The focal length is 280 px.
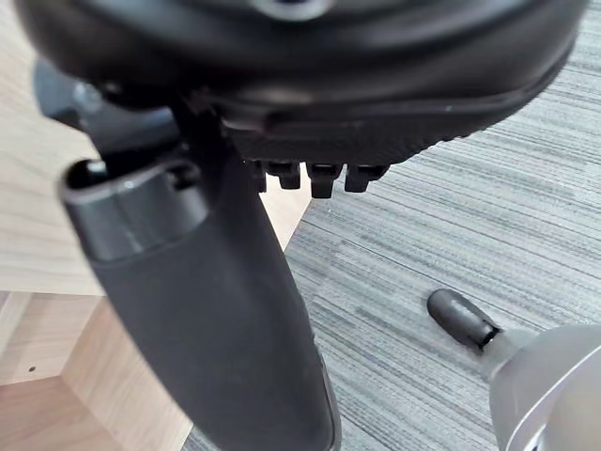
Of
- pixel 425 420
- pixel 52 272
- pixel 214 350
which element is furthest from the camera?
pixel 425 420

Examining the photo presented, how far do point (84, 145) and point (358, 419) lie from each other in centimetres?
62.9

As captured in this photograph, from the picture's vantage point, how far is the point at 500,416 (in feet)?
0.529

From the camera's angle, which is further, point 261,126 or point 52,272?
point 52,272

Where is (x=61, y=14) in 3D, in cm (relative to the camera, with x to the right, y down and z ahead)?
(-3.6, -3.1, 4.0)

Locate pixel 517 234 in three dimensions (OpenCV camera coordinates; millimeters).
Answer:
(413, 14, 556)

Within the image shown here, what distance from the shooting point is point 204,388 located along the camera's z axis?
7.2 centimetres

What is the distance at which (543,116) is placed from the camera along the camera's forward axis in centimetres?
58.8

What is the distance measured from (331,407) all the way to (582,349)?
5.78 inches

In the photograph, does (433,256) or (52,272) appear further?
(433,256)

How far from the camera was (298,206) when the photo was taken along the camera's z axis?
68.9 centimetres

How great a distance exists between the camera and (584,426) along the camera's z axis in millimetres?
124

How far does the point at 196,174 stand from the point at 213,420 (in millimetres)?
67

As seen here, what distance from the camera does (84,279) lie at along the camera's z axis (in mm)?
283

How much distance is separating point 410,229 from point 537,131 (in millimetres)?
323

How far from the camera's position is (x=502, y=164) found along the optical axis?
592mm

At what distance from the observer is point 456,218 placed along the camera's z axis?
0.596 meters

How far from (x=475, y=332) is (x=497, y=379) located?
1.208 feet

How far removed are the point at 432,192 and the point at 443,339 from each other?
304 millimetres

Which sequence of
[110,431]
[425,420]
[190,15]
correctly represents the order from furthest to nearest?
[110,431] > [425,420] > [190,15]

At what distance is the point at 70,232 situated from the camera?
0.833ft

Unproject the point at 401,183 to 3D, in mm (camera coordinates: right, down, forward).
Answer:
(217, -100, 650)

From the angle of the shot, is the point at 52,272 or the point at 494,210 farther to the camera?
the point at 494,210
